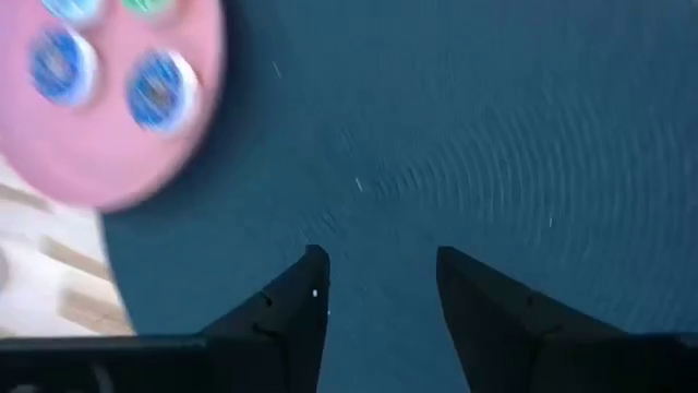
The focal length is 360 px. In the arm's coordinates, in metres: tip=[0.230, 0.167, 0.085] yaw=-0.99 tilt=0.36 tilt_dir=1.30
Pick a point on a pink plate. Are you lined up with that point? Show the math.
Pink plate: pixel (81, 152)
Spot straight below the gripper: (408, 216)
Error right in the picture ≈ -0.226 m
Error up in the picture ≈ 0.040 m
Picture right, in the arm's axes = (cos(yaw), sin(yaw)) = (cos(-0.99), sin(-0.99)) = (0.549, -0.836)
Picture up, in the arm's axes = (-sin(yaw), cos(yaw)) = (0.836, 0.549)
Move = error right × picture right + error up × picture up = -0.226 × (0.549, -0.836) + 0.040 × (0.836, 0.549) = (-0.091, 0.211) m
Goal = tip + move = (0.230, 0.167) + (-0.091, 0.211) = (0.139, 0.378) m
Length of the move = √((-0.091)² + 0.211²) = 0.230 m
Lined up (within 0.02 m)? 0.230 ≥ 0.02, so no
